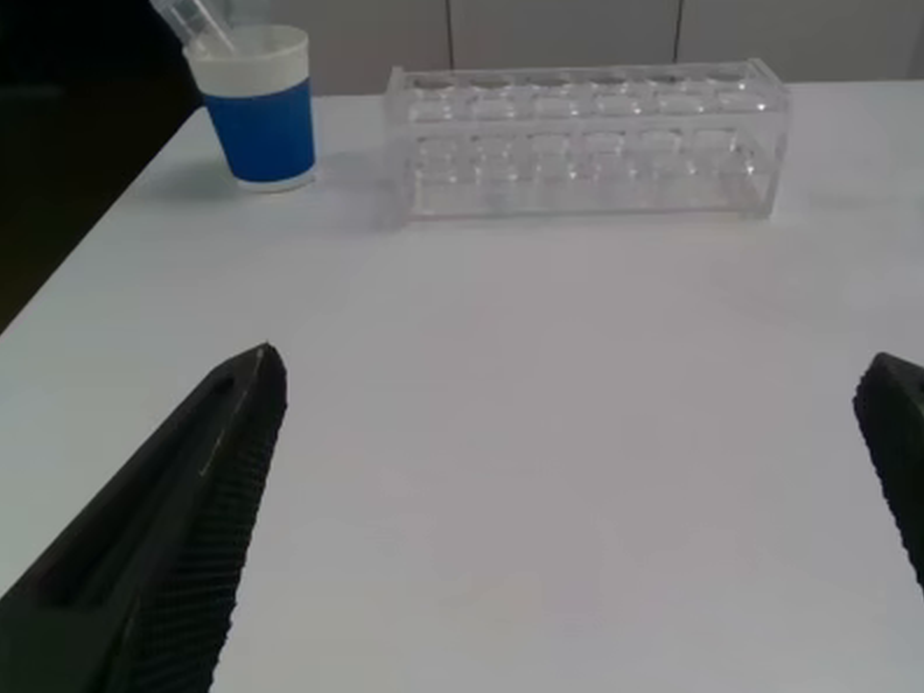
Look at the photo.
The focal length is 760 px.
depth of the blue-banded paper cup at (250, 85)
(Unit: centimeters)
46.6 centimeters
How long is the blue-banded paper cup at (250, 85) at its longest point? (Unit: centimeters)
10.4 centimeters
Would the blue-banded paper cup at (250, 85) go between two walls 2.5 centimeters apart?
no
